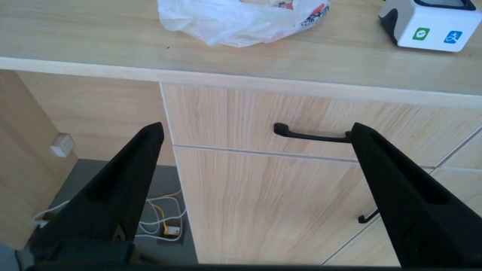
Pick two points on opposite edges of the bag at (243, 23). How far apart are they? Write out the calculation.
Physical size ≈ 21.0 cm
Endpoints: (161, 23), (316, 23)
Size in pixels = 316 − 161 = 155 px
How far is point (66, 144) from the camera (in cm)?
113.3
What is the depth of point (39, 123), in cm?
102.1
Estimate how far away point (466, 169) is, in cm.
37.0
